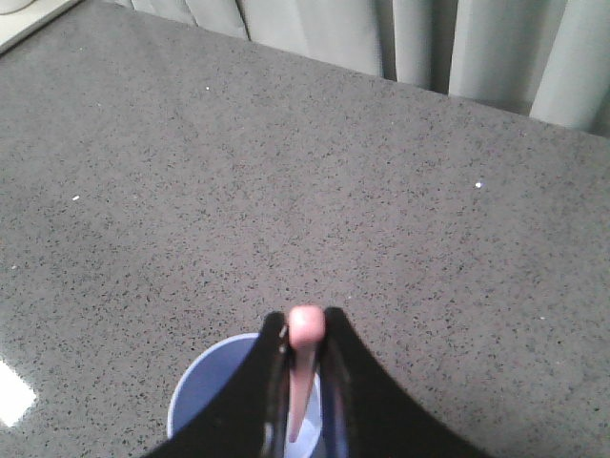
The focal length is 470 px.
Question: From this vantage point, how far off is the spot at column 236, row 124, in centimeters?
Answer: 52.6 centimeters

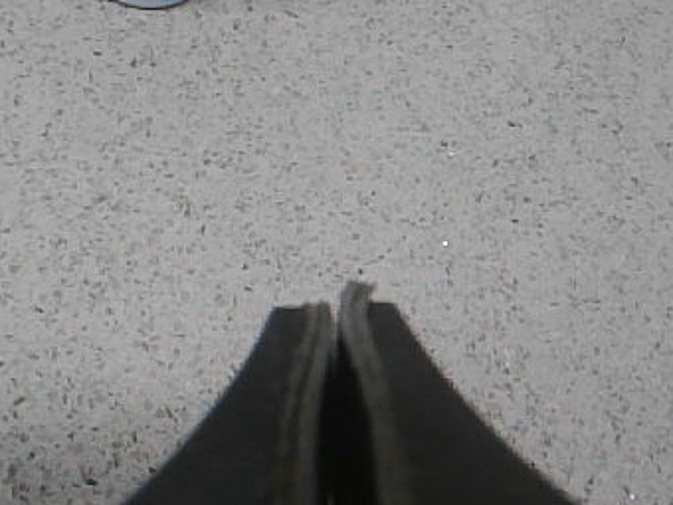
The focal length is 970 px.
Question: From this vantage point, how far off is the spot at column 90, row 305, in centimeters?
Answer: 32.0 centimeters

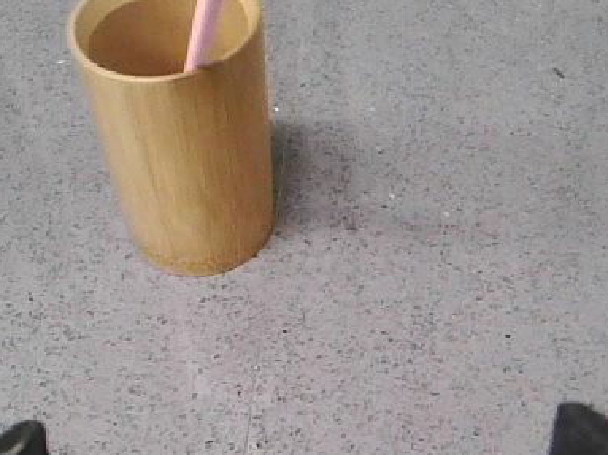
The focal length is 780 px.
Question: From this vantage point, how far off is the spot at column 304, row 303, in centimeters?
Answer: 39.0 centimeters

